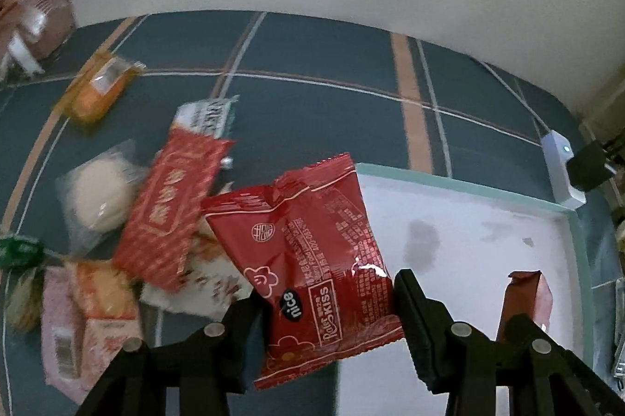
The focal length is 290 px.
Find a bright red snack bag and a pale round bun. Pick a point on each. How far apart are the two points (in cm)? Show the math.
Bright red snack bag: pixel (310, 270), depth ≈ 9.4 cm
Pale round bun: pixel (100, 196), depth ≈ 15.5 cm
Difference across the image ≈ 16.4 cm
Depth difference = 15.5 - 9.4 = 6.1 cm
Total distance = sqrt(difference across the image^2 + depth difference^2) = sqrt(16.4^2 + 6.1^2) = 17.5 cm
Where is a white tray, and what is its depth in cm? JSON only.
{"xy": [484, 237], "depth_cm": 24.4}
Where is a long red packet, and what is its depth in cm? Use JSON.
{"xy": [171, 210], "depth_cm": 16.5}
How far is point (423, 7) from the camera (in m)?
0.33
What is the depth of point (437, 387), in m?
0.06
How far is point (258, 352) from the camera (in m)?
0.08
